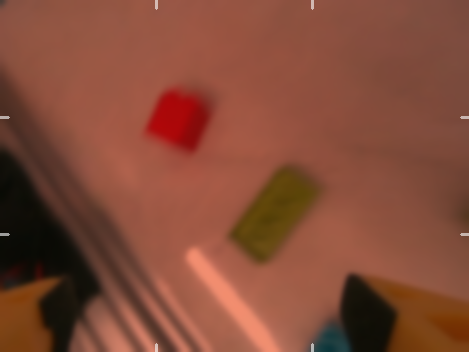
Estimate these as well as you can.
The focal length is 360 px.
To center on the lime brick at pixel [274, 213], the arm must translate right.
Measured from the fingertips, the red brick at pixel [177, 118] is 18.0 cm away.
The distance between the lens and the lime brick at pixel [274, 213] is 23.8 cm.
